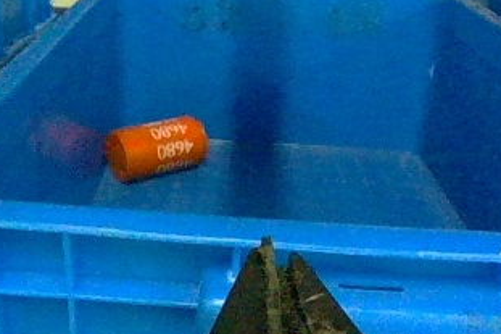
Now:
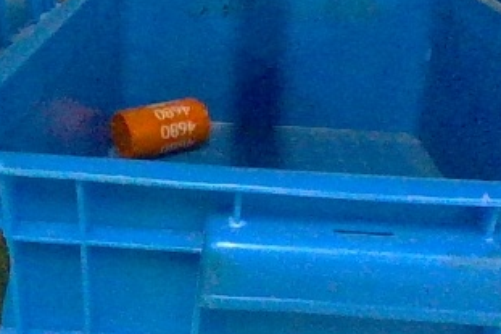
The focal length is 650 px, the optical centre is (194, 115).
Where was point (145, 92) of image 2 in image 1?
[142, 109]
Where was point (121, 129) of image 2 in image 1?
[116, 149]
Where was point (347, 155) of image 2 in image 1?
[347, 174]
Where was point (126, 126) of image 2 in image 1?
[121, 146]
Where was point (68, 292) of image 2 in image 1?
out of view
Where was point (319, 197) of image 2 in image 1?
[324, 252]
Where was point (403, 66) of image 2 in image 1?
[405, 83]
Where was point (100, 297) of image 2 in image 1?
out of view
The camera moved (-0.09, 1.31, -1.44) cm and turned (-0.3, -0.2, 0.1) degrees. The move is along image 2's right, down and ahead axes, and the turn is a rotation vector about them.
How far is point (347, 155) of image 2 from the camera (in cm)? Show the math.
In image 1: (347, 174)
Lens distortion: small
With the camera's turn undone = (347, 174) rotated by (0.3, 0.2, -0.1) degrees = (349, 170)
Disparity in y = 170 - 155 = 15 px
Pixels from centre = 170 - 115 = 55 px
Depth = (focal length * move down - pixels from centre * move ahead) / disparity = (650 * 1.31 - 55 * (-1.44)) / 15 = (851.5 - (-79.2)) / 15 = 930.7 / 15 = 62.0 cm
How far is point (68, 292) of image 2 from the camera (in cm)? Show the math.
In image 1: out of view, so can't triangulate
Estimated depth ~ 23.6 cm
